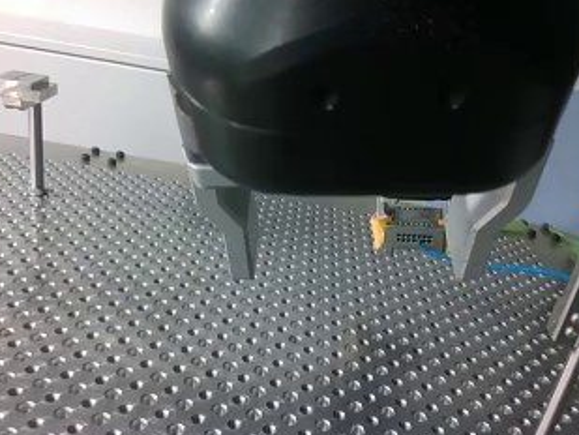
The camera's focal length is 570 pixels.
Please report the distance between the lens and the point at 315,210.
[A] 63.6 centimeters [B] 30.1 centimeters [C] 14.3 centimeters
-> A
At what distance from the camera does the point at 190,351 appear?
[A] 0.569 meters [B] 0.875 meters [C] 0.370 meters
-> C
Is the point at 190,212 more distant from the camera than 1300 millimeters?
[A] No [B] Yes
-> A
